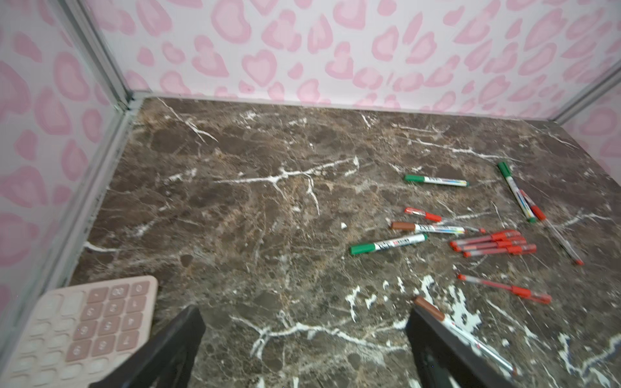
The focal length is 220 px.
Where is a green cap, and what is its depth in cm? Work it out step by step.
Location: (365, 248)
Edge pixels: (350, 250), (375, 246)
Span in the image = sqrt((375 - 350)^2 + (250 - 246)^2) = 25 px
True span: about 4.1 cm
Distance from the camera = focal length * true span / span in the image = 220 * 4.1 / 25 = 36.1 cm
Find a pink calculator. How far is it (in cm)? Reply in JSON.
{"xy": [87, 328], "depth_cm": 23.0}
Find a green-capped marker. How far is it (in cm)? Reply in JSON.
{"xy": [406, 240], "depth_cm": 35.5}
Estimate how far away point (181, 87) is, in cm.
48.2
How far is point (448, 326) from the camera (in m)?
0.300
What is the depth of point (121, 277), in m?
0.277
